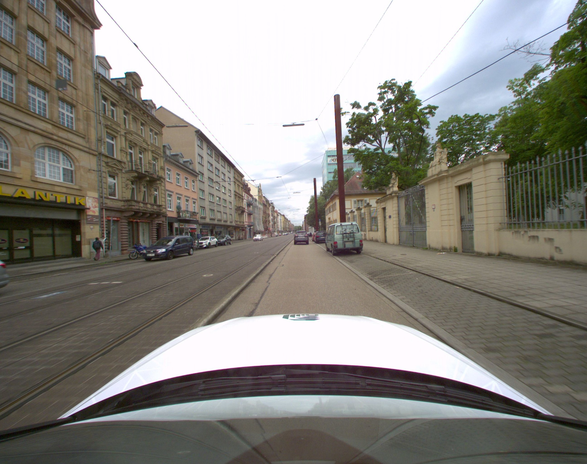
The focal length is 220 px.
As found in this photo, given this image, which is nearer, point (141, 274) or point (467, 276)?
point (467, 276)

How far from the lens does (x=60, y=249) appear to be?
15932 millimetres

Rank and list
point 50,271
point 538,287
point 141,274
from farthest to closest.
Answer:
point 50,271 > point 141,274 > point 538,287

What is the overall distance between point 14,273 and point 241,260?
759 cm

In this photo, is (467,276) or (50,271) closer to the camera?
(467,276)

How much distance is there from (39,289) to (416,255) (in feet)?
48.2

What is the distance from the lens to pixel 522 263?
6.87 metres

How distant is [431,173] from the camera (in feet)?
39.1

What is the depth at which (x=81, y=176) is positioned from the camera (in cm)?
1657

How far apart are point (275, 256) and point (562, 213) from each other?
38.4 feet

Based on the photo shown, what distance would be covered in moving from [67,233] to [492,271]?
2566cm

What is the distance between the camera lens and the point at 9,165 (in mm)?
12764

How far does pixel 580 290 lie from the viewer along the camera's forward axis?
13.9 ft

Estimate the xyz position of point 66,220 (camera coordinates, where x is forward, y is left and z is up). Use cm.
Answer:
(1569, 1653, 74)

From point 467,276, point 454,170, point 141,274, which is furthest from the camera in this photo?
point 454,170

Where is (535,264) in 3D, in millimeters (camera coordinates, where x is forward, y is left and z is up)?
(6625, -7168, -992)

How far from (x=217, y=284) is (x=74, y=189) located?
1768cm

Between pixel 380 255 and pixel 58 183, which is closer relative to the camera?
pixel 380 255

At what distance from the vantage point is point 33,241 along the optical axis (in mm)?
14378

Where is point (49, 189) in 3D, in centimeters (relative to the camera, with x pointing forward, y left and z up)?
(1447, 1633, 264)

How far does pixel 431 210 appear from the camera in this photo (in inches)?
474

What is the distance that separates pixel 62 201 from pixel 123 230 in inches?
208

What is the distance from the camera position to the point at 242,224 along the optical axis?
6297 centimetres
